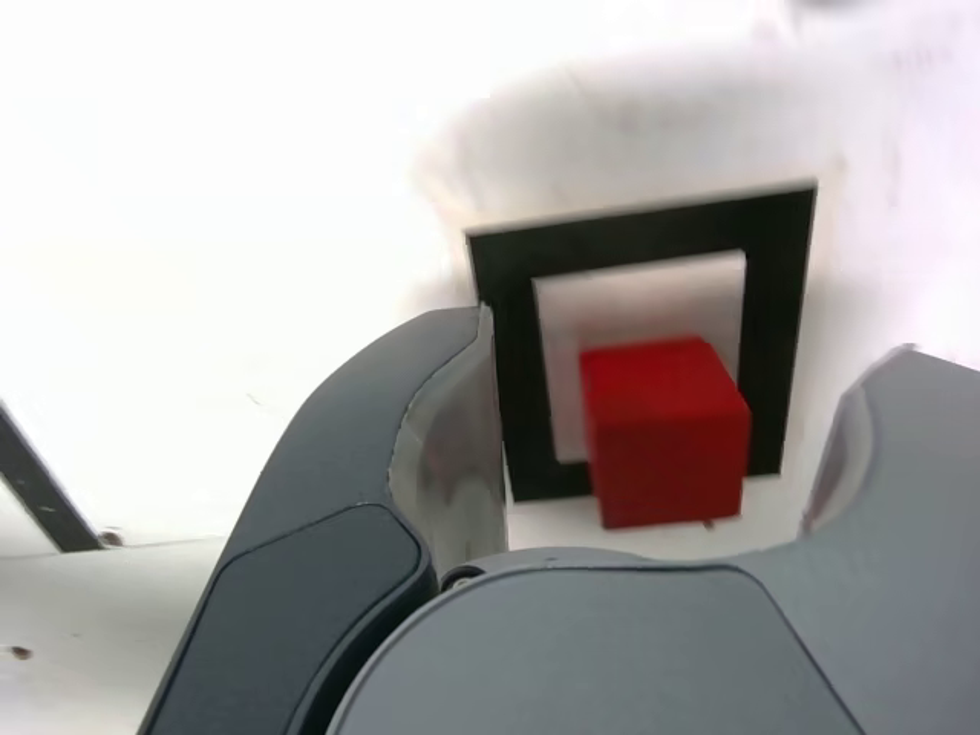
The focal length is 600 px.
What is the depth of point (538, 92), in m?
0.151
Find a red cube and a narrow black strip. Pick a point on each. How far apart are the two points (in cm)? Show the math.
Red cube: pixel (662, 431), depth ≈ 15.8 cm
Narrow black strip: pixel (34, 490), depth ≈ 22.5 cm
Difference in the image plane ≈ 22.0 cm
Depth difference = 22.5 - 15.8 = 6.7 cm
Total distance = √(difference in the image plane² + depth difference²) = √(22.0² + 6.7²) = 23.0 cm
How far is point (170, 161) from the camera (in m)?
0.161
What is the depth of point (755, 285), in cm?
17.7
